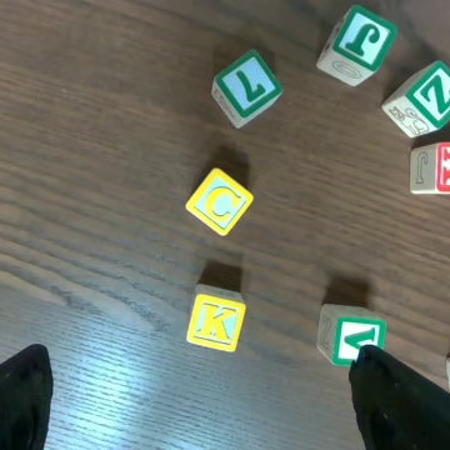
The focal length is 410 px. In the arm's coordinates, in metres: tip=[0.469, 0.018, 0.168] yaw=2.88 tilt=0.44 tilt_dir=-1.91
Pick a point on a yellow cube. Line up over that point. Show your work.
Yellow cube: at (218, 204)
Going straight down, the gripper lands at: (186, 271)
Error right in the picture ≈ 0.017 m
Error up in the picture ≈ 0.043 m
Picture right, in the arm's axes = (cos(yaw), sin(yaw)) = (cos(2.88), sin(2.88)) = (-0.966, 0.259)
Picture up, in the arm's axes = (-sin(yaw), cos(yaw)) = (-0.259, -0.966)
Move = error right × picture right + error up × picture up = 0.017 × (-0.966, 0.259) + 0.043 × (-0.259, -0.966) = (-0.028, -0.037) m
Target = tip + move = (0.469, 0.018) + (-0.028, -0.037) = (0.441, -0.019) m
Length of the move = √((-0.028)² + (-0.037)²) = 0.046 m
Lined up before the move (within 0.02 m)? 0.046 ≥ 0.02, so no
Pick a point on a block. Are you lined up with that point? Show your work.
Block: at (363, 35)
Going straight down, the gripper lands at: (186, 271)
Error right in the picture ≈ 0.100 m
Error up in the picture ≈ 0.143 m
Picture right, in the arm's axes = (cos(yaw), sin(yaw)) = (cos(2.88), sin(2.88)) = (-0.966, 0.259)
Picture up, in the arm's axes = (-sin(yaw), cos(yaw)) = (-0.259, -0.966)
Move = error right × picture right + error up × picture up = 0.100 × (-0.966, 0.259) + 0.143 × (-0.259, -0.966) = (-0.134, -0.112) m
Target = tip + move = (0.469, 0.018) + (-0.134, -0.112) = (0.335, -0.094) m
Length of the move = √((-0.134)² + (-0.112)²) = 0.175 m
Lined up (within 0.02 m)? 0.175 ≥ 0.02, so no
